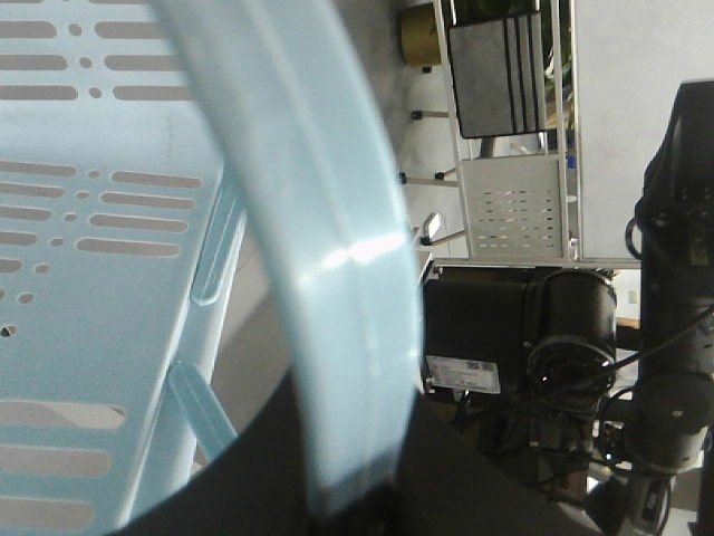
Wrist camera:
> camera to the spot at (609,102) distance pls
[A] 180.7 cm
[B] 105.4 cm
[A]
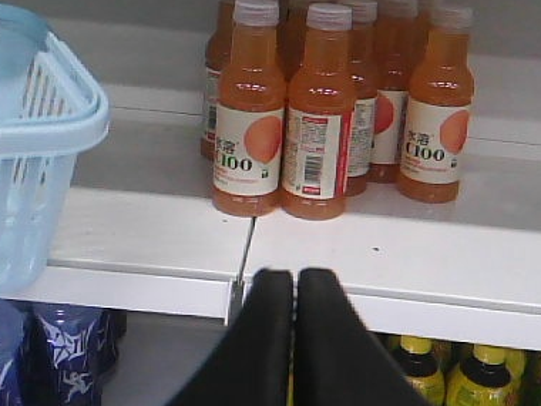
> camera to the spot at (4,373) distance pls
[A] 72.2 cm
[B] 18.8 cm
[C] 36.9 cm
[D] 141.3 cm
[A]
